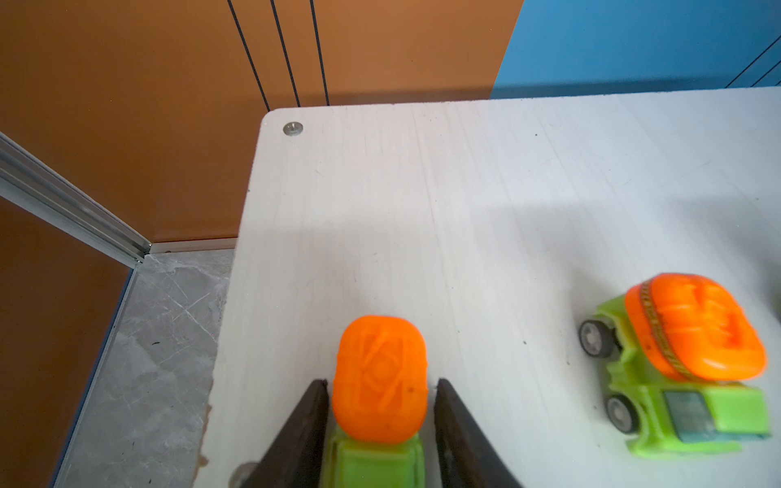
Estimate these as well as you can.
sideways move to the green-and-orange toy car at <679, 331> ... Right by 8.7 centimeters
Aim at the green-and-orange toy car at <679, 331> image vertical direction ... Up
